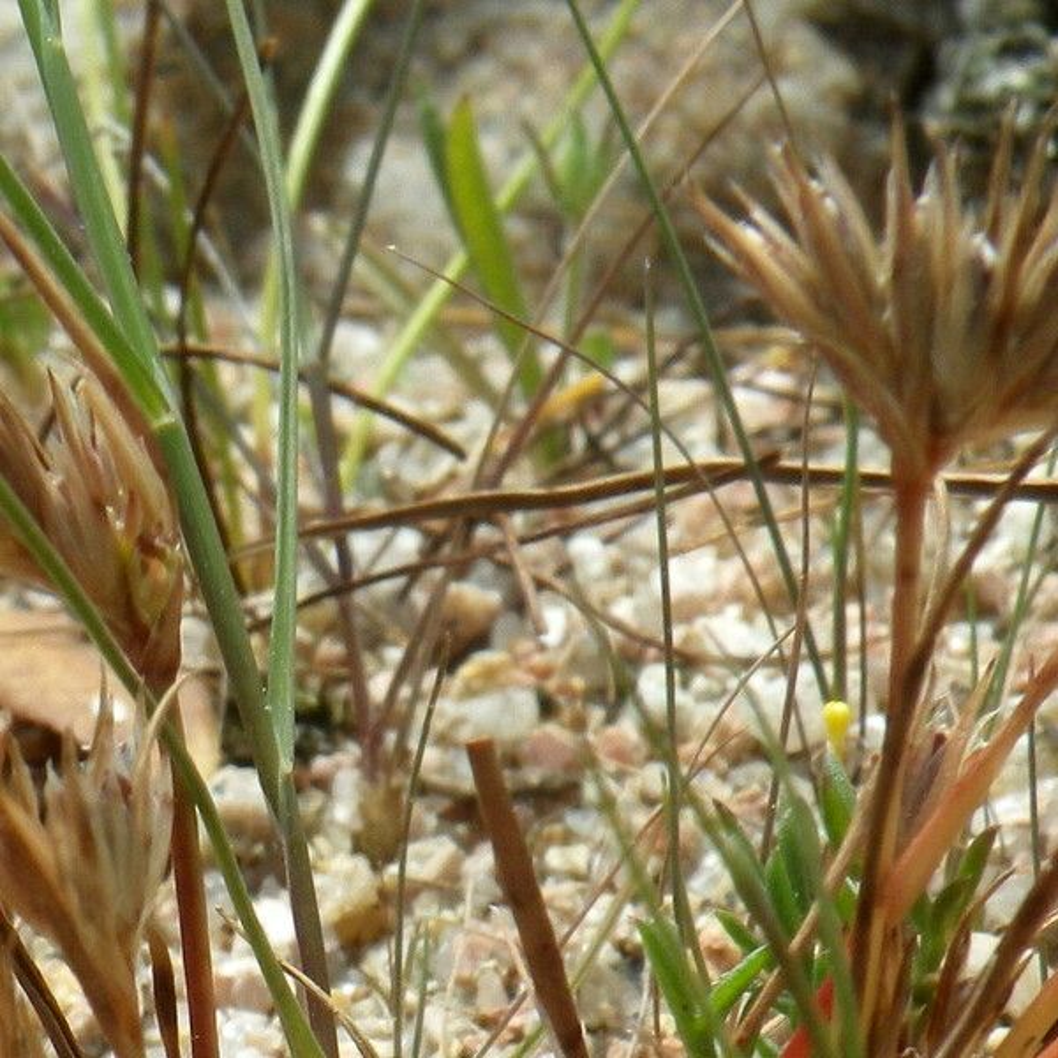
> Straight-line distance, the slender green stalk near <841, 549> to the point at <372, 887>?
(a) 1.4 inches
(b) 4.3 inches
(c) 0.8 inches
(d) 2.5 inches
(c) 0.8 inches
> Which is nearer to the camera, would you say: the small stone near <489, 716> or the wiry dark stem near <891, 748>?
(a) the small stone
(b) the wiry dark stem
(b) the wiry dark stem
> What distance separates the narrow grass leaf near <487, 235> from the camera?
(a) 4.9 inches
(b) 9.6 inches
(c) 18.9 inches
(a) 4.9 inches
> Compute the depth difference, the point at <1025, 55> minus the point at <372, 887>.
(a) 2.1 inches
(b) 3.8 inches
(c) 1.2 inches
(a) 2.1 inches
